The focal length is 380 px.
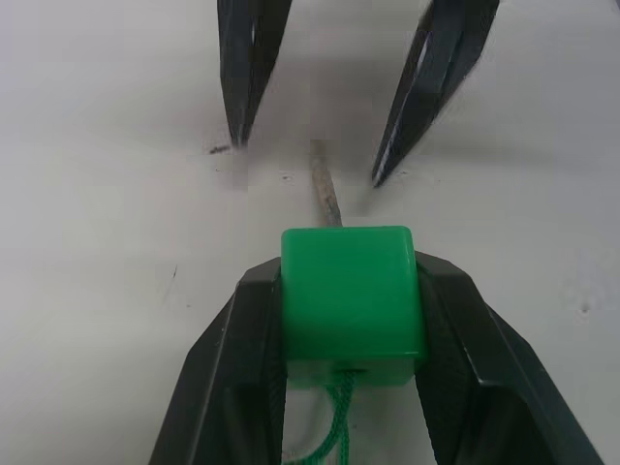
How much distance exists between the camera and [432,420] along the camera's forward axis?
0.071 meters

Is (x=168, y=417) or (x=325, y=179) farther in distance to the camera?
(x=325, y=179)

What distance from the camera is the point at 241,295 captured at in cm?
7.2

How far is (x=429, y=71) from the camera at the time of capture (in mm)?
96

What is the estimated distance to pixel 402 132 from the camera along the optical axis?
0.101 m

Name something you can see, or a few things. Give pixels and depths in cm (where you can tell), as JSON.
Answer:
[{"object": "dark green block", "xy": [354, 303], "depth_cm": 7.6}, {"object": "lace", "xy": [334, 441]}]

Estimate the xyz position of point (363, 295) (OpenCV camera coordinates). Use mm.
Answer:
(11, 13, 76)

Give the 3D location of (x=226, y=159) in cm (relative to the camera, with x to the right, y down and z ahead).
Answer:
(-2.8, -2.4, 12.6)

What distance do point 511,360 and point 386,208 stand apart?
0.205 ft

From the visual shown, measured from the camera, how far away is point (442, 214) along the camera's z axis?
11.5 cm

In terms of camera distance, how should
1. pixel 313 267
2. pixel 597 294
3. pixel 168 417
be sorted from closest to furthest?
pixel 168 417 < pixel 313 267 < pixel 597 294

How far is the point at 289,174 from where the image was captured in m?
0.123

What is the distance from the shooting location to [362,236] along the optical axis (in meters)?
0.082

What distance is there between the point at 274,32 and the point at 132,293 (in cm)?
8.4

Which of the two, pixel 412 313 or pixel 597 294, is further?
pixel 597 294

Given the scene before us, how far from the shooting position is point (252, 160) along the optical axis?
0.126 m

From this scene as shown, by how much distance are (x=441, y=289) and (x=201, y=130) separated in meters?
0.098

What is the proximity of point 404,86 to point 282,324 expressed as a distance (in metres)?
0.069
